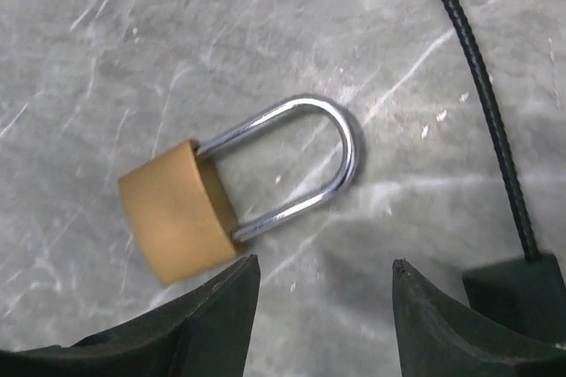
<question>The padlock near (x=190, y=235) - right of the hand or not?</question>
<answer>no</answer>
